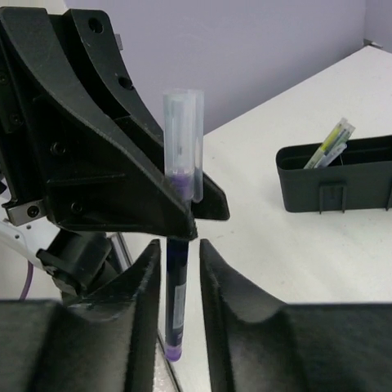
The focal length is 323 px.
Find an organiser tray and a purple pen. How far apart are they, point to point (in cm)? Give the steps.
Organiser tray: pixel (373, 186), depth ≈ 44.1 cm
Purple pen: pixel (177, 306), depth ≈ 14.7 cm
Gap across the image ≈ 27.5 cm
Depth gap = 44.1 - 14.7 = 29.4 cm
Distance = sqrt(gap across the image^2 + depth gap^2) = sqrt(27.5^2 + 29.4^2) = 40.3 cm
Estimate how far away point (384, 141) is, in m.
0.437
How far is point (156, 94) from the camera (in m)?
0.670
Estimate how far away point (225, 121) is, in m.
0.779
